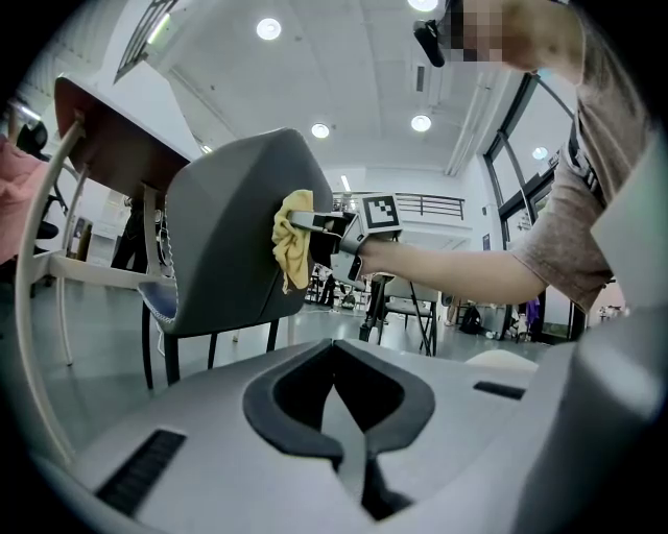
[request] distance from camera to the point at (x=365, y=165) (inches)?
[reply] 201.7 in from the camera.
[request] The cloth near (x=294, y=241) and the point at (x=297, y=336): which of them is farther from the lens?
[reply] The point at (x=297, y=336).
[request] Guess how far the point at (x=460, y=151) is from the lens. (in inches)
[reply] 129.2 in from the camera.
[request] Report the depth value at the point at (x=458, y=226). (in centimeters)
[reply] Depth: 373.4 cm.
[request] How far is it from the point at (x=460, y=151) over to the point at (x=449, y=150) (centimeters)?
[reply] approx 108.9 cm
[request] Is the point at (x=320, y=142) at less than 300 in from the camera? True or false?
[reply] True.
